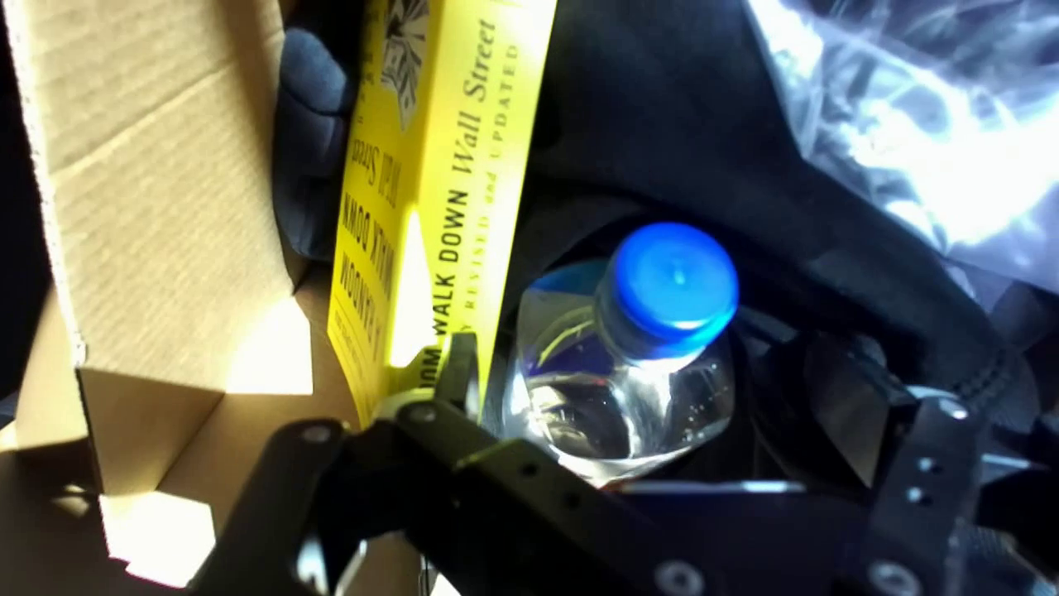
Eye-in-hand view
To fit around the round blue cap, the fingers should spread 0.03 m.
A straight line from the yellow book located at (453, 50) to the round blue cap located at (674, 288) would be 0.08 m long.
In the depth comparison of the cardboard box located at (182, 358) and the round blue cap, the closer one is the round blue cap.
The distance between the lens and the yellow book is 0.15 m.
